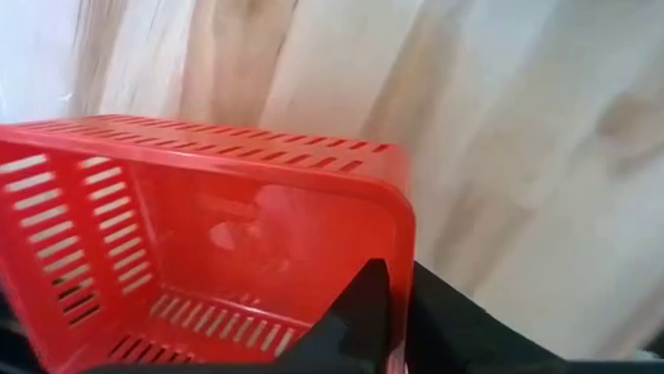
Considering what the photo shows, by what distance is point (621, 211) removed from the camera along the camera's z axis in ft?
0.613

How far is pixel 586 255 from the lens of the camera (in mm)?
197

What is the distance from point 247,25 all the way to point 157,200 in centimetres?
8.5

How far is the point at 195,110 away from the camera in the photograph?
0.193 m

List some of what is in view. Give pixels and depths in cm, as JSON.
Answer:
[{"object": "red basket", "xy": [188, 247], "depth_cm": 19.3}]

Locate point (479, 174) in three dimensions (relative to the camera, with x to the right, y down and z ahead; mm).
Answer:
(69, -6, 189)

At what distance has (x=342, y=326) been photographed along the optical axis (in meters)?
0.068

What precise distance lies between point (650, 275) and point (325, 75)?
191mm

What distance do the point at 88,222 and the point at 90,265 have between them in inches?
0.72

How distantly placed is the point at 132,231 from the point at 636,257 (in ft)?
0.796

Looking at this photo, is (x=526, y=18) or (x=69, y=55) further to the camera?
(x=69, y=55)

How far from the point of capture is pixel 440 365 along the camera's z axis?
6.5 cm

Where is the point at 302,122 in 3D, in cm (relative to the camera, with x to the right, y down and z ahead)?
(-1.3, -2.9, 19.0)

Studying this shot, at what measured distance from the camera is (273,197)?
171 mm

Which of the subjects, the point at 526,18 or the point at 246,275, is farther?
the point at 246,275

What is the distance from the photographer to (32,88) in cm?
19.8

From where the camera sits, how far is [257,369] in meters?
0.035
